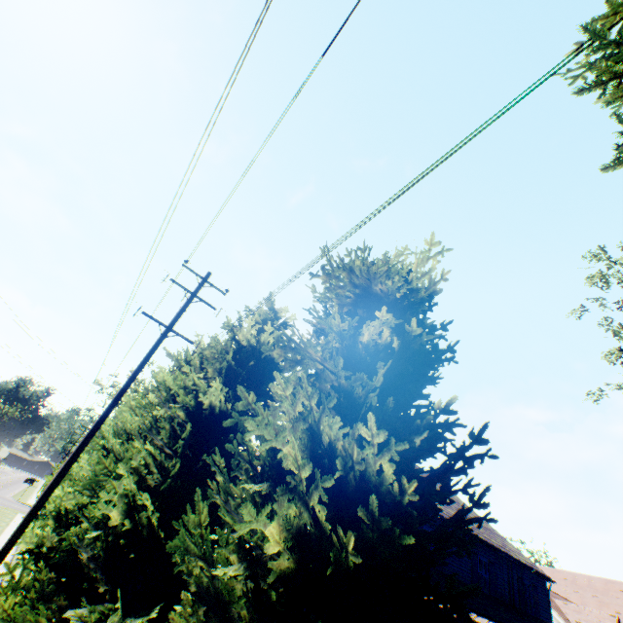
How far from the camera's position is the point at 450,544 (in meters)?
3.01

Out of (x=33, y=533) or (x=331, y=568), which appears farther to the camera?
(x=33, y=533)

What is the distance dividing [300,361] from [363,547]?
92.1 inches

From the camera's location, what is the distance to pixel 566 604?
26875mm

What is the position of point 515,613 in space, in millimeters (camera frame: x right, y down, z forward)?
(11559, 17132, 17656)

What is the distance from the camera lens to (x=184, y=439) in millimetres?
7340

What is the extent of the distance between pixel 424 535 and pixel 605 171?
403 cm

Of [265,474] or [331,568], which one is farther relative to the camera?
[265,474]

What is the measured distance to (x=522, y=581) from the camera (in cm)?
1969

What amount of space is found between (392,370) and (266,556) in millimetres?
2548

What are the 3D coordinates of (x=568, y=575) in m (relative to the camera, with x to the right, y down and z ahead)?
(29.67, 30.57, 36.03)

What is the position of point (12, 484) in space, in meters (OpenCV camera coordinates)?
(-53.99, 31.17, 56.19)

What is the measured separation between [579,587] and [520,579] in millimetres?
25253

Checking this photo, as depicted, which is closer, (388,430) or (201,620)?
(201,620)

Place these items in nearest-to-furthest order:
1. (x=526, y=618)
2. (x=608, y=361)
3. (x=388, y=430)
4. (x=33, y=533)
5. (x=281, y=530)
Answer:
(x=281, y=530) → (x=388, y=430) → (x=33, y=533) → (x=608, y=361) → (x=526, y=618)

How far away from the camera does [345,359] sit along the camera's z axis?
14.0 ft

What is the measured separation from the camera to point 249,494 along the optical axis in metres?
3.33

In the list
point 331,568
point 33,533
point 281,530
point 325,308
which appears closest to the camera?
point 331,568

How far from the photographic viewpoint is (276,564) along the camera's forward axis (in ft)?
8.18

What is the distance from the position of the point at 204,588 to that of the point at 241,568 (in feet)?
1.55

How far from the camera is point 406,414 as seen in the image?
3.95 meters

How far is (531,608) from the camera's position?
19516 mm

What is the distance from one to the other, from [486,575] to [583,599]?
27497 mm
